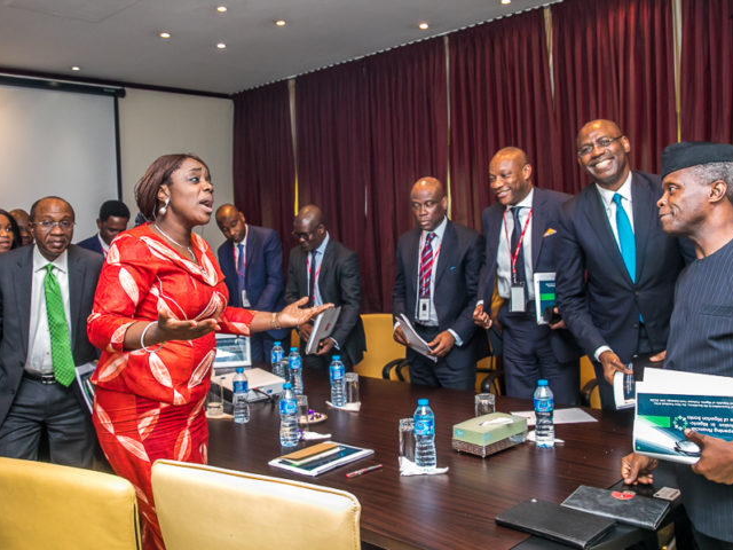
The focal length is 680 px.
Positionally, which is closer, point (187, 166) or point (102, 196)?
point (187, 166)

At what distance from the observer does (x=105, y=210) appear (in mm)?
6332

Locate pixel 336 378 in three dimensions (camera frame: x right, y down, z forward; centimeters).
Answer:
(-15, 50, 332)

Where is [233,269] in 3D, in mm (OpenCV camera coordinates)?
(-1165, -45, 6024)

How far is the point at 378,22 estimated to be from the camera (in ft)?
18.5

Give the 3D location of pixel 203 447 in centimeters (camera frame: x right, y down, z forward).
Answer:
(-57, 61, 242)

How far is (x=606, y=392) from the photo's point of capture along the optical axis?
3.29 m

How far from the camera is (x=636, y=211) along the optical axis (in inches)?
124

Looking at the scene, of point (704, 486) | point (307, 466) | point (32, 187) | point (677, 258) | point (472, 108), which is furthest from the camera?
point (32, 187)

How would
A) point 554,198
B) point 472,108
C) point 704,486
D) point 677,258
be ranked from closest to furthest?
1. point 704,486
2. point 677,258
3. point 554,198
4. point 472,108

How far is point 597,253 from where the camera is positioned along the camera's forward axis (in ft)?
10.5

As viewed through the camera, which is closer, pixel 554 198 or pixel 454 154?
pixel 554 198

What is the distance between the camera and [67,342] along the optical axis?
3199 mm

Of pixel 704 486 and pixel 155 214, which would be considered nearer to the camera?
pixel 704 486

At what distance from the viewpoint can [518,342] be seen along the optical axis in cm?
392

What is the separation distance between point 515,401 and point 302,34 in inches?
161

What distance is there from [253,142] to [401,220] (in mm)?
2509

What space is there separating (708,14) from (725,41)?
9.8 inches

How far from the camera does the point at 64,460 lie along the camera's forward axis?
3.29 metres

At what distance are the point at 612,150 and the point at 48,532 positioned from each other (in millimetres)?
2766

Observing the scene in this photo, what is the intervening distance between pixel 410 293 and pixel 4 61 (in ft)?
15.6

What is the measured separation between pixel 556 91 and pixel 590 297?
8.31ft

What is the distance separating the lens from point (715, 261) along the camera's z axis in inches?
69.4
